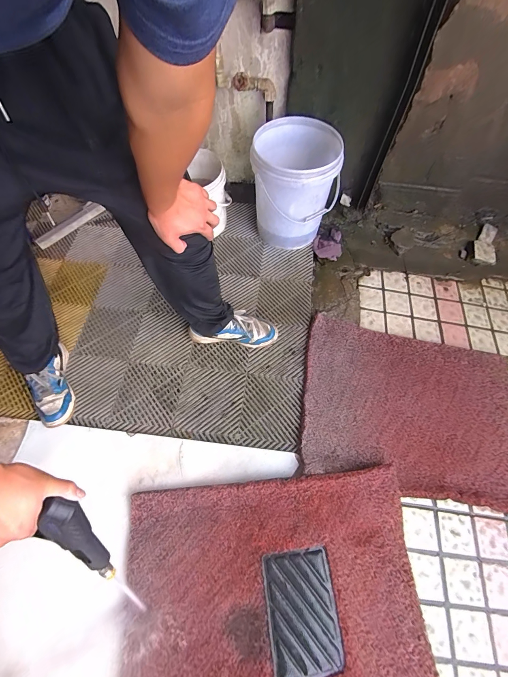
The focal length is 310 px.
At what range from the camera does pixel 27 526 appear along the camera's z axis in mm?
409

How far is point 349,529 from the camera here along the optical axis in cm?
83.1

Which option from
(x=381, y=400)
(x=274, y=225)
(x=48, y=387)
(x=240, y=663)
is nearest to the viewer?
(x=240, y=663)

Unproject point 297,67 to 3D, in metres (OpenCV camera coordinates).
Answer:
(0.146, -0.902, 1.020)

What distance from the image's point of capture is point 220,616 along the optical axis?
2.375 feet

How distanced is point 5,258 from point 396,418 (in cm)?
113.8

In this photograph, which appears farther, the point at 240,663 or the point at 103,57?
the point at 240,663

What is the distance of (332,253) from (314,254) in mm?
78

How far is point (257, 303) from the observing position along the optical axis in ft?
3.823

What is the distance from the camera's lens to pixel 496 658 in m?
0.791

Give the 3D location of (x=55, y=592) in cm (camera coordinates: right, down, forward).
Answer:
(-50.7, 64.8, 78.4)

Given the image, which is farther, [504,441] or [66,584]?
[504,441]

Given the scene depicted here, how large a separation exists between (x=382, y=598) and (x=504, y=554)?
429mm

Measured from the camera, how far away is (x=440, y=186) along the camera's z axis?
4.504 ft

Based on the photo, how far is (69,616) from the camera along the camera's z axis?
0.754 meters

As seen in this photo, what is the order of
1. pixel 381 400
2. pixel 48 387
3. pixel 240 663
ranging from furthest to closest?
pixel 381 400 → pixel 48 387 → pixel 240 663

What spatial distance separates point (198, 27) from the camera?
0.229 meters

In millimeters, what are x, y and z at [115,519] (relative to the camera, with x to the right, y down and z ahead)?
(-365, 478, 809)

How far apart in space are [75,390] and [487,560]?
4.432 ft

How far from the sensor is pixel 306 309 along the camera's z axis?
115.2 centimetres

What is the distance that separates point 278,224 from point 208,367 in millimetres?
585

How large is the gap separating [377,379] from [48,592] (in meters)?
1.116

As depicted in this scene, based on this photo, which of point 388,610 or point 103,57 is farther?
point 388,610
